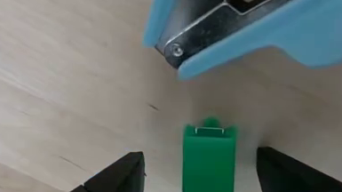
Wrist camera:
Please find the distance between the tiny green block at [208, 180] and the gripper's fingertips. Distance is 1.9 centimeters.
